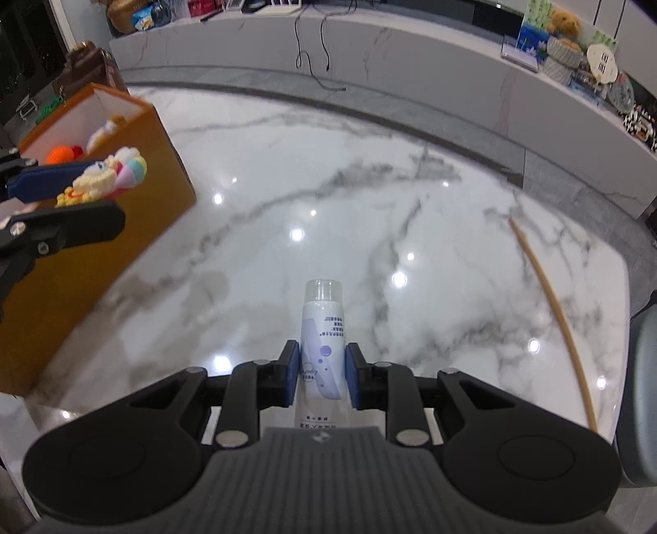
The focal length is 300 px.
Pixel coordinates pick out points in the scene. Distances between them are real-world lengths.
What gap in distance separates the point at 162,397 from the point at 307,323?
0.08m

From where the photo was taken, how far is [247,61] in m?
1.22

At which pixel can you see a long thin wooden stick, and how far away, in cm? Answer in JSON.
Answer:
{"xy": [554, 311], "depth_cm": 20.9}

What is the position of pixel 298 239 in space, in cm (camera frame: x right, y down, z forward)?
(-2.0, -3.0, 25.3)

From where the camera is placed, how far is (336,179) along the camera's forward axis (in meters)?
0.28

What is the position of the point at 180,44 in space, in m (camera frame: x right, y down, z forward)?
(-0.831, -1.345, 1.265)

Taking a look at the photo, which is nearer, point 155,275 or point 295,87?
point 155,275

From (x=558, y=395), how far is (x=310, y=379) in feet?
0.67

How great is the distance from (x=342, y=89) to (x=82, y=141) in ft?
3.55

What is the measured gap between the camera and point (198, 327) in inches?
8.61

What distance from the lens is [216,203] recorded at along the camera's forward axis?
279mm

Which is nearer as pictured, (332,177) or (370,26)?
(332,177)

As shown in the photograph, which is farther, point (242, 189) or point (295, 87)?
point (295, 87)

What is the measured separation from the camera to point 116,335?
0.711 ft

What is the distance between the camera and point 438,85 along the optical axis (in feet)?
3.05

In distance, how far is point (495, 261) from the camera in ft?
0.77

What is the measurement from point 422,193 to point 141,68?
2367 millimetres

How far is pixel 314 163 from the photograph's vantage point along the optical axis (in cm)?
29.7
